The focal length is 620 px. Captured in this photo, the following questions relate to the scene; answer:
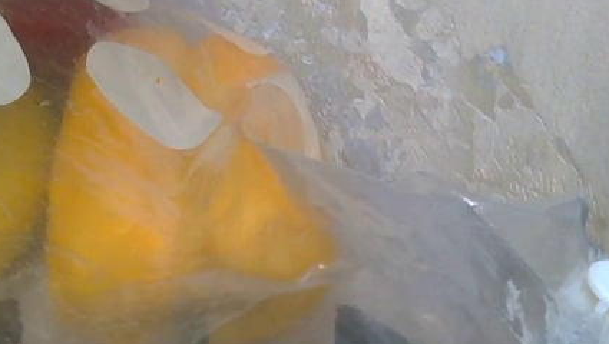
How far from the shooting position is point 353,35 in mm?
252

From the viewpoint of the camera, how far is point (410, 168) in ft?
0.750

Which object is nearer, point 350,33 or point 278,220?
point 278,220

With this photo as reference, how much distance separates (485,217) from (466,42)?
3.00 inches

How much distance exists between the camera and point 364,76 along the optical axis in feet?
0.799

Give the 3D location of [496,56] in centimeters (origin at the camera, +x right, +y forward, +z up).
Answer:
(7.3, 26.1, 4.5)

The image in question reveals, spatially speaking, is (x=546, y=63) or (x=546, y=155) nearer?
(x=546, y=155)

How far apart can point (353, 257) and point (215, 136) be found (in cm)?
8.1

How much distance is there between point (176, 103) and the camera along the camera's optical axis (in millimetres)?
131

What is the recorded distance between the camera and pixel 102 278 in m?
0.120

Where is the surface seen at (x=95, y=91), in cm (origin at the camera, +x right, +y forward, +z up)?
(-4.3, 12.3, 1.7)

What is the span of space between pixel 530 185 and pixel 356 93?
70 millimetres

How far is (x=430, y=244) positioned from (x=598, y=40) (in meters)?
0.124

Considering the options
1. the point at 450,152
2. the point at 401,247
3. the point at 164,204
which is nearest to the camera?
the point at 164,204

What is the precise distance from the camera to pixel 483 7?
0.271 meters

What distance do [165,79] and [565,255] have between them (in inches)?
6.09

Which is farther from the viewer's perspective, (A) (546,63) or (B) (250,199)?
(A) (546,63)

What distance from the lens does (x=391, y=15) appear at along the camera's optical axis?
260 mm

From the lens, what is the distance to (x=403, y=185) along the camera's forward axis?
22.4 centimetres

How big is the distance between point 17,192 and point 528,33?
21.6 centimetres

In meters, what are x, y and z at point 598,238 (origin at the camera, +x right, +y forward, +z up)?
(0.100, 0.231, -0.024)

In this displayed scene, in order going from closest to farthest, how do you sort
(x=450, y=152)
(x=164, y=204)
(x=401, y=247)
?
(x=164, y=204) → (x=401, y=247) → (x=450, y=152)

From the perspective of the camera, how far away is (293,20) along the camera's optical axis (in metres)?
0.249
